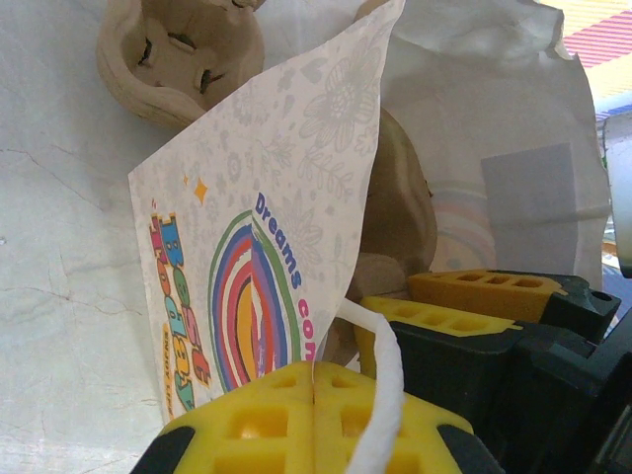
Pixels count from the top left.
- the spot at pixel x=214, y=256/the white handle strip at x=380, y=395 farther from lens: The spot at pixel x=214, y=256
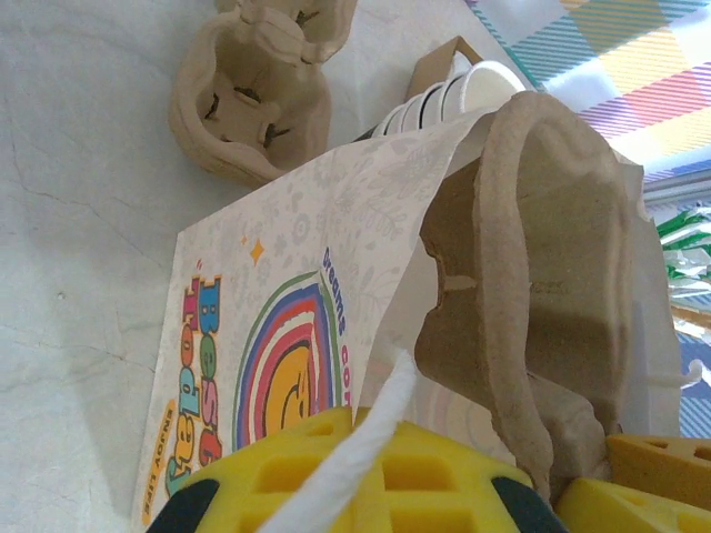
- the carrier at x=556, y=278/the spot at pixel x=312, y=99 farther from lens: The spot at pixel x=312, y=99
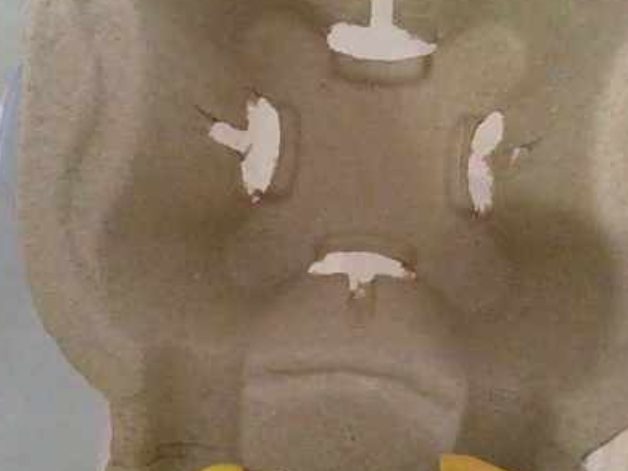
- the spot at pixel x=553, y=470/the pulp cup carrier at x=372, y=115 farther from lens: The pulp cup carrier at x=372, y=115
